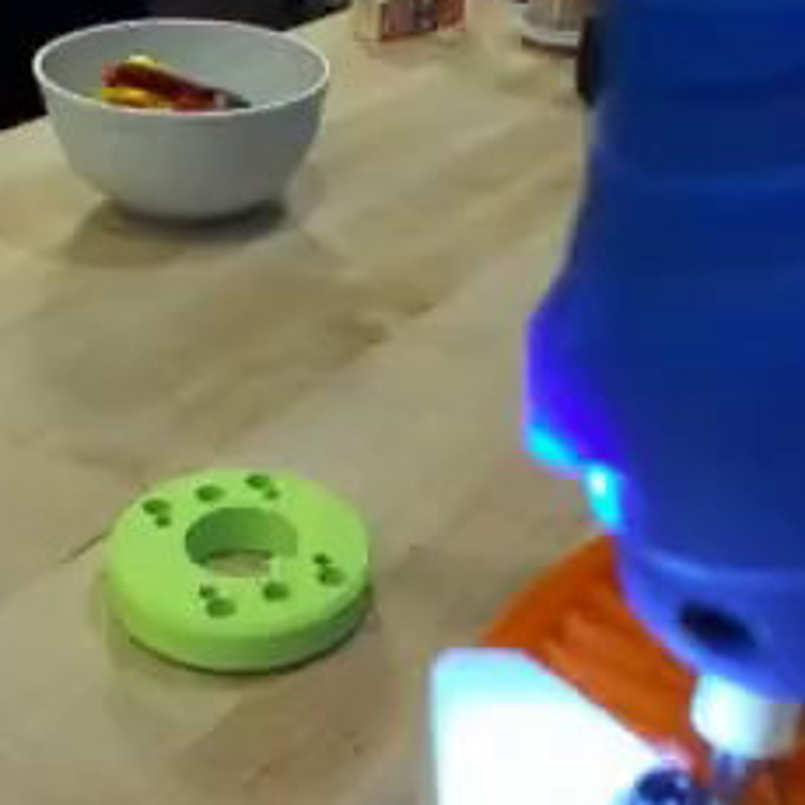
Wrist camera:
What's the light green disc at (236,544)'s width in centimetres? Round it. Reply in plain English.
About 8 cm.
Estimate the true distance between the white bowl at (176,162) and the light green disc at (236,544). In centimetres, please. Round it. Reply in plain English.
Best guess: 25 cm.
